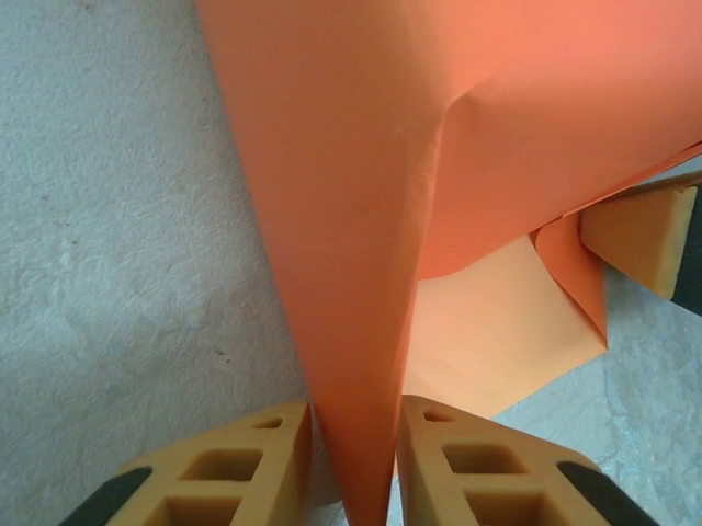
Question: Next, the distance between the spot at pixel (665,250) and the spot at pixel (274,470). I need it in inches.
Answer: 5.1in

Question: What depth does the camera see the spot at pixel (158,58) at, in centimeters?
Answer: 10.6cm

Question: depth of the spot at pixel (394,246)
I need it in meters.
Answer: 0.066m

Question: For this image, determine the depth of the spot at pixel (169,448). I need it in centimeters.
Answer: 7.0cm

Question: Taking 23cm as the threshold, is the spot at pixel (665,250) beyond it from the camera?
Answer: no

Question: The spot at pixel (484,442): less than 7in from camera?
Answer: yes

